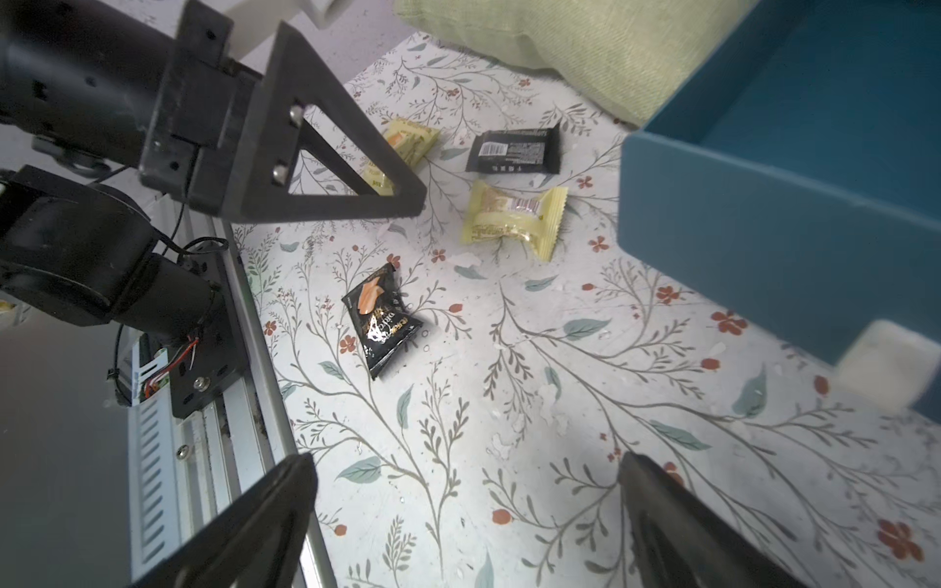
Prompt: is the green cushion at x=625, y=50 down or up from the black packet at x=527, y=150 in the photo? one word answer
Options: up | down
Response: up

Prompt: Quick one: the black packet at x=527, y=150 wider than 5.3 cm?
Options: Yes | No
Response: No

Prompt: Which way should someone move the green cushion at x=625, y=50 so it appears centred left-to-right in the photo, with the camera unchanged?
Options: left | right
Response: left

